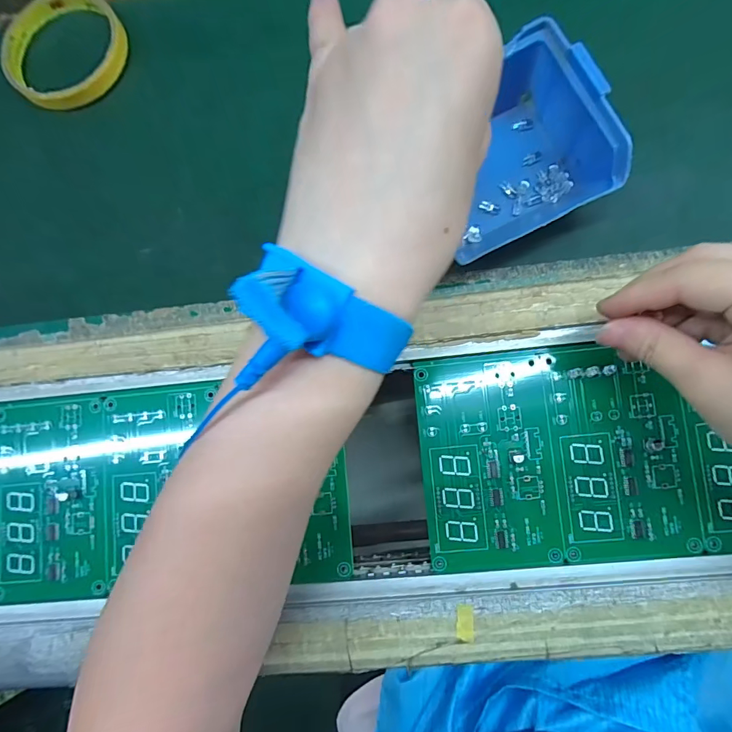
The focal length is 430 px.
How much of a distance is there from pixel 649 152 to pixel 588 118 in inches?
2.57

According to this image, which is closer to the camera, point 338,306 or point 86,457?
point 338,306

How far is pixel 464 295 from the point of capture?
0.834ft

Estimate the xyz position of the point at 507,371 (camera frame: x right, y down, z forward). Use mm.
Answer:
(87, 4, 253)

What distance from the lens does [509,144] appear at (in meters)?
0.266

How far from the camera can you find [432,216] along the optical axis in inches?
5.45

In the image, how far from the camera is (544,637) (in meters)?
0.214

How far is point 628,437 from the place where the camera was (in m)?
0.234

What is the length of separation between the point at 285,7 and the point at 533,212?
0.731 feet

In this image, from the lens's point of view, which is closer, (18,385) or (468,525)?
(468,525)

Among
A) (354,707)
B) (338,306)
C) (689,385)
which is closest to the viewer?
(338,306)

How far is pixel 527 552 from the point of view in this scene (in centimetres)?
23.3

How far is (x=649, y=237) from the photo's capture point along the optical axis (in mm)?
245

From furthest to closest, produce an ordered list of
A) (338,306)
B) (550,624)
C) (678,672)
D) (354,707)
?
(354,707), (678,672), (550,624), (338,306)

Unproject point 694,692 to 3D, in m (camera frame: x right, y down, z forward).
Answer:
(0.241, 0.239, 0.274)

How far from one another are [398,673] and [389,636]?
0.165 m

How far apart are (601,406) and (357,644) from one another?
0.641ft

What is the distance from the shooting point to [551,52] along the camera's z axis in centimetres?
22.9

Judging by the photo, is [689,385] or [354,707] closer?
[689,385]

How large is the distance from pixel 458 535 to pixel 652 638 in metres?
0.114

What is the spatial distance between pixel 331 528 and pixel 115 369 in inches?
6.62

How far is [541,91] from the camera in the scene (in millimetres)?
251

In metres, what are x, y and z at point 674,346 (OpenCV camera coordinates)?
(0.139, -0.009, 0.180)
